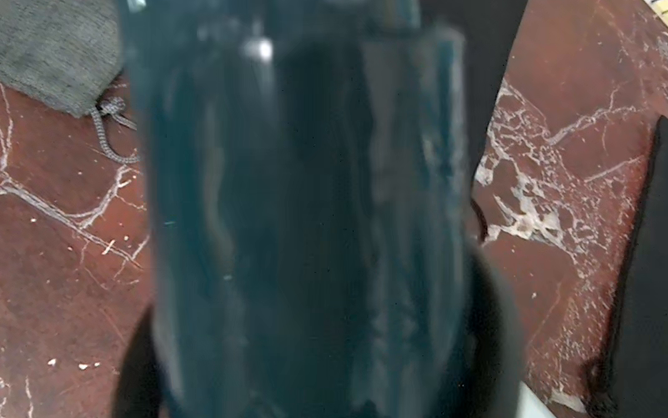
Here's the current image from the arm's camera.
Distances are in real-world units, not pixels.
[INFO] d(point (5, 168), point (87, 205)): 4.7 cm.
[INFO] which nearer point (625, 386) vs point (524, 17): Point (625, 386).
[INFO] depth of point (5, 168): 31.5 cm.
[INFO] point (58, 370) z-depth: 30.4 cm.
